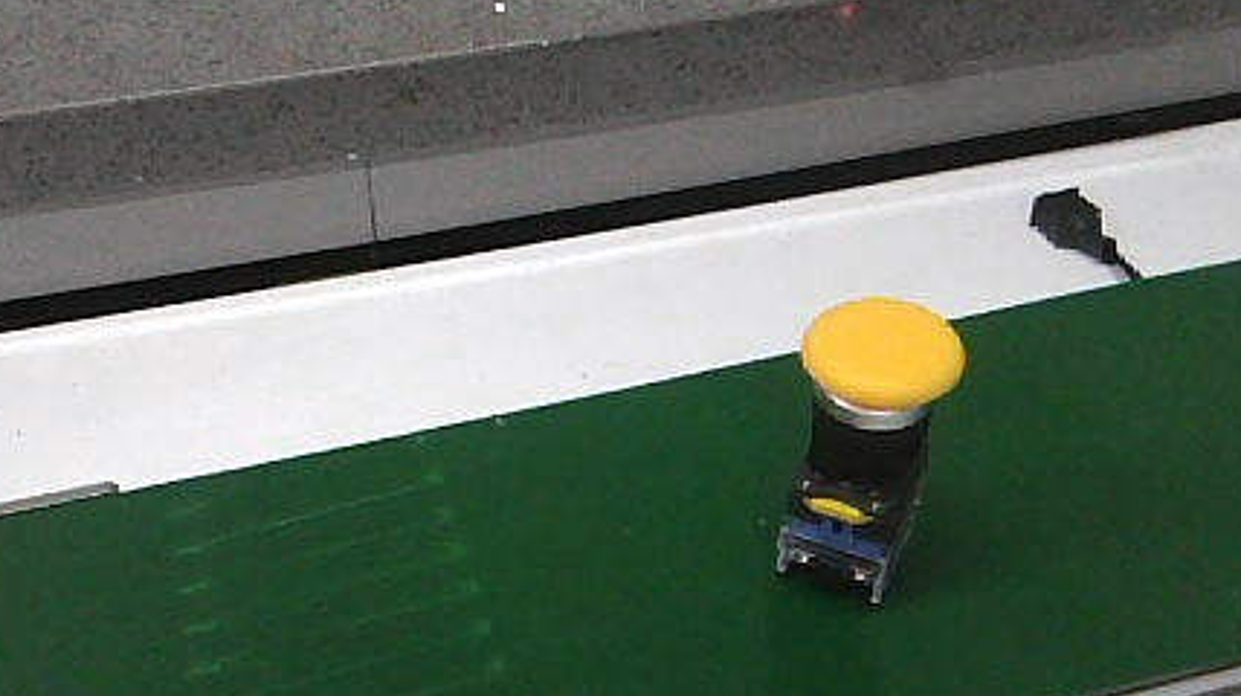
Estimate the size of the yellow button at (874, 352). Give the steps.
True span ≈ 3.5 cm
Endpoints: (801, 352), (964, 352)
Span in pixels = 964 − 801 = 163 px
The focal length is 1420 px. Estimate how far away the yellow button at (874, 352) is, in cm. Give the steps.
Depth = focal length × true span ÷ span in pixels = 1420 × 3.5 ÷ 163 = 30.5 cm
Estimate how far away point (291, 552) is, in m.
0.41
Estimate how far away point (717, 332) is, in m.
0.58
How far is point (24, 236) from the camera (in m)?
0.57
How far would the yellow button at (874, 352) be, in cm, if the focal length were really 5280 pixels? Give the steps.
Depth = focal length × true span ÷ span in pixels = 5280 × 3.5 ÷ 163 = 113.4 cm
